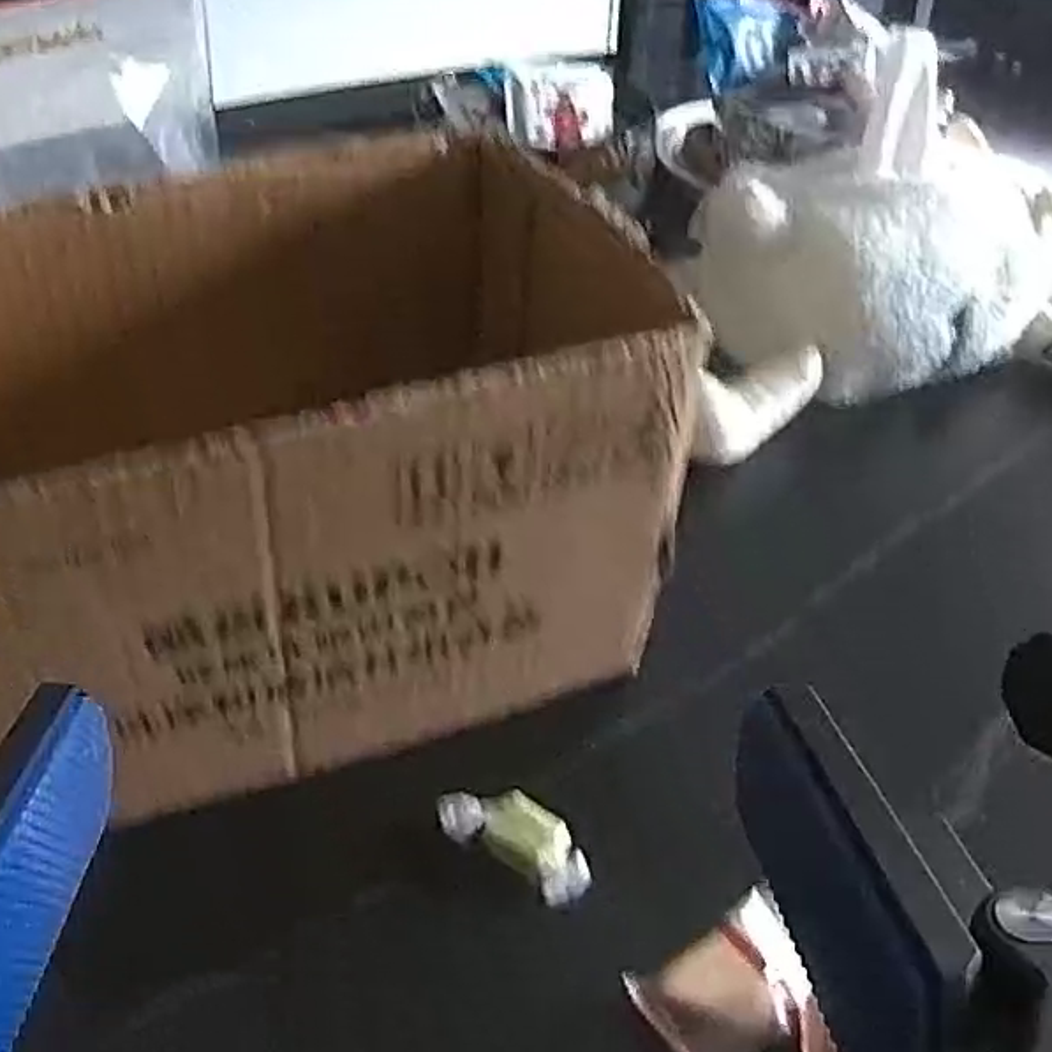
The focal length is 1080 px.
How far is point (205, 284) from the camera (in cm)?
38.4
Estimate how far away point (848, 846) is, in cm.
8.5
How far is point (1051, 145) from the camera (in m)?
1.954
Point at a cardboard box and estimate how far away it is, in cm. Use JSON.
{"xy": [312, 459], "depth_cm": 25.9}
